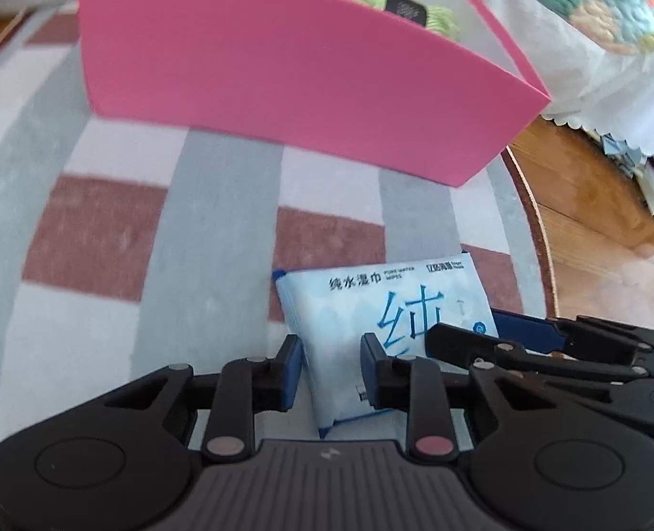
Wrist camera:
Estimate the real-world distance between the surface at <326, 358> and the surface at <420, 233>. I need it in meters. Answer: Just about 0.120 m.
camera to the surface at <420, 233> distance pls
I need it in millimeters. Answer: Maybe 234 mm.
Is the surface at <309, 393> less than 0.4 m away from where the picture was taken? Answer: Yes
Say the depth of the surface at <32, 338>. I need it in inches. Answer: The depth is 4.9 in.
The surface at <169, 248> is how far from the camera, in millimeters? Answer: Depth: 169 mm.
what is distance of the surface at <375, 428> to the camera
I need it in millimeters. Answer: Looks like 161 mm.
